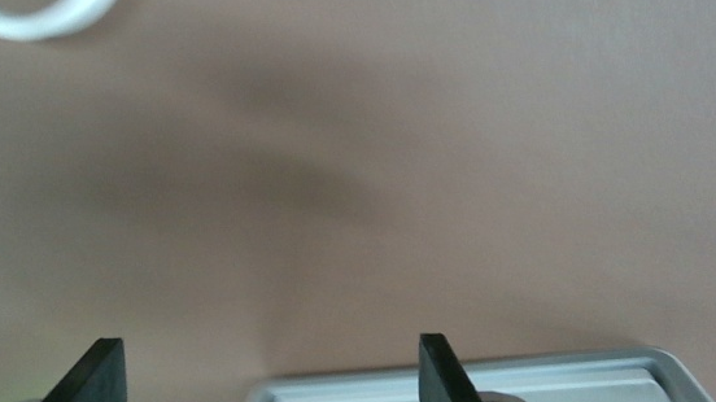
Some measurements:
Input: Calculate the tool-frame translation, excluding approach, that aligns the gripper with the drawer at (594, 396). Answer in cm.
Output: right by 18.6, down by 9.5
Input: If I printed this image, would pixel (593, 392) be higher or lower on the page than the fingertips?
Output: lower
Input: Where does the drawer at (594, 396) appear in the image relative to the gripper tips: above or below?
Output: below
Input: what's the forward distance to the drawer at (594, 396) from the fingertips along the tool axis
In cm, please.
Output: 13.2
